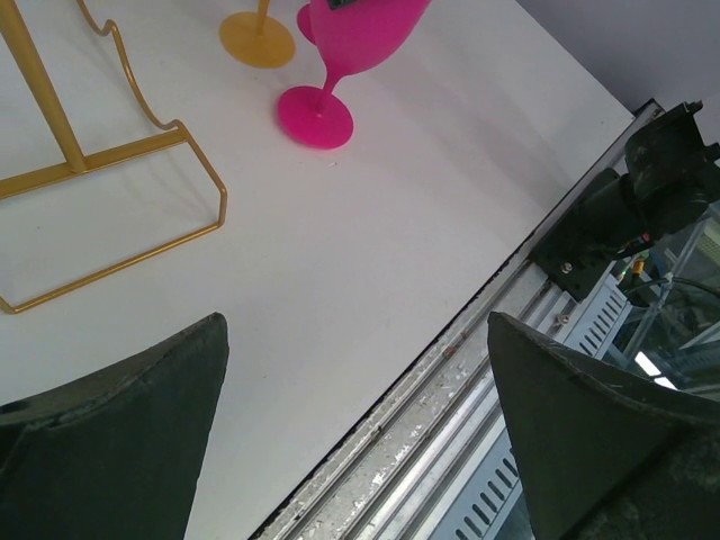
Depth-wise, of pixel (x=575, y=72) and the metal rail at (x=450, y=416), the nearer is the metal rail at (x=450, y=416).
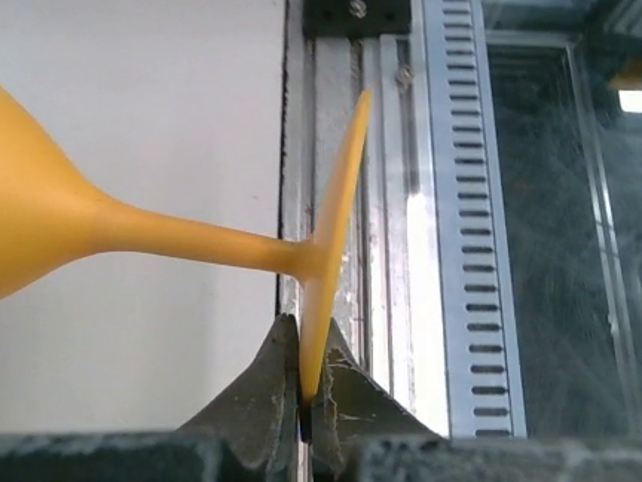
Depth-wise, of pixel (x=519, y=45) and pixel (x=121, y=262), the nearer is pixel (x=121, y=262).
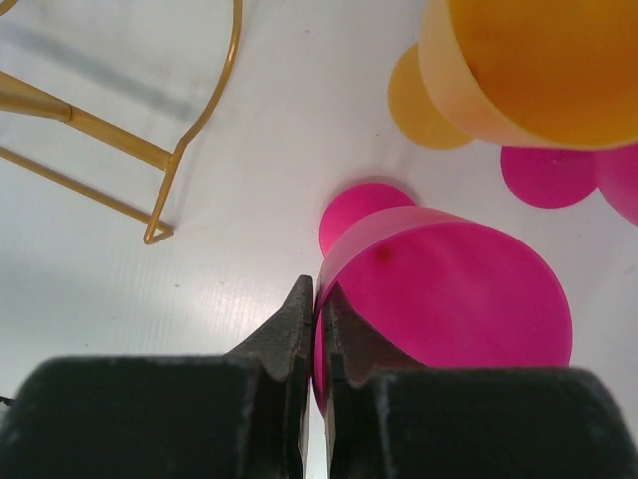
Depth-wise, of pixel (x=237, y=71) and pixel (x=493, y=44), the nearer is pixel (x=493, y=44).
